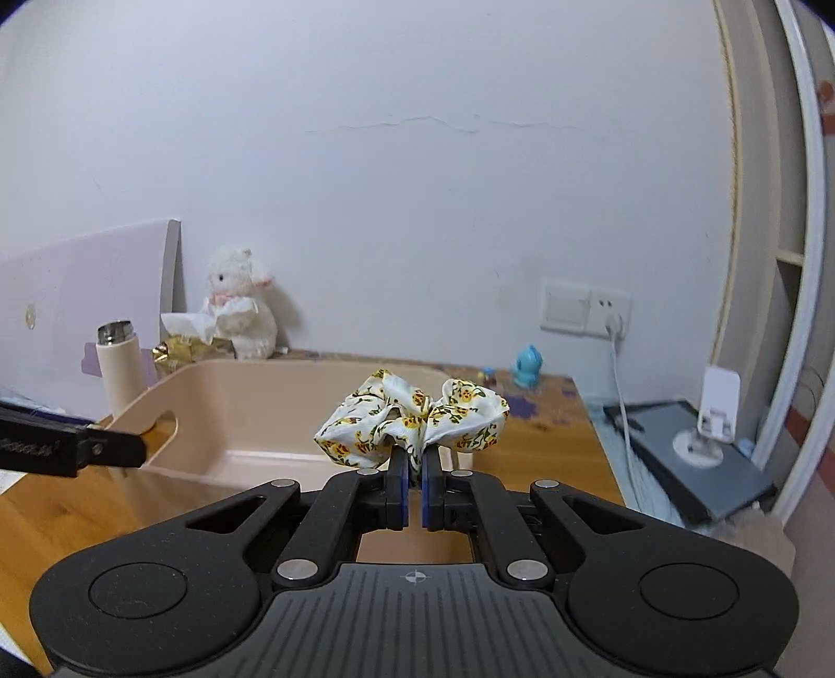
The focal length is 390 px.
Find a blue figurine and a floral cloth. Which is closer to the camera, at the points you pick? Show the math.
Blue figurine: pixel (528, 361), depth ≈ 62.9 cm
Floral cloth: pixel (386, 413), depth ≈ 14.0 cm
Compare the depths: 14.0 < 62.9
Closer: floral cloth
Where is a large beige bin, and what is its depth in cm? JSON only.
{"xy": [248, 418], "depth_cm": 41.4}
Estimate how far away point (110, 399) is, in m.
0.414
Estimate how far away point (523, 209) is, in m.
0.621
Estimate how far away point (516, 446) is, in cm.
48.0
